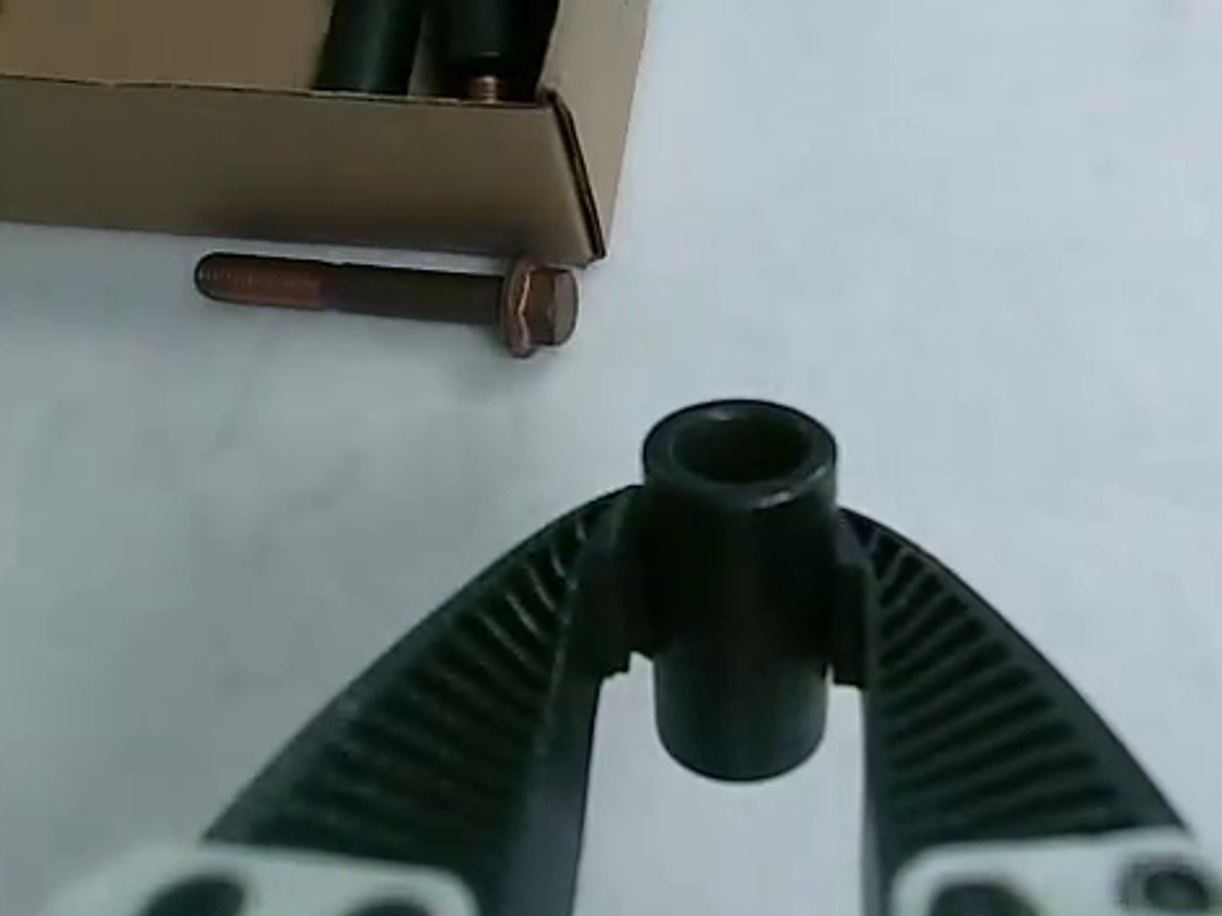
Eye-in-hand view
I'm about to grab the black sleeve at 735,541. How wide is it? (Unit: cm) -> 2.4
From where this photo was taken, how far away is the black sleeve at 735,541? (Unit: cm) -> 11.8
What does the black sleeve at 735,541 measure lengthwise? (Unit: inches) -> 1.7
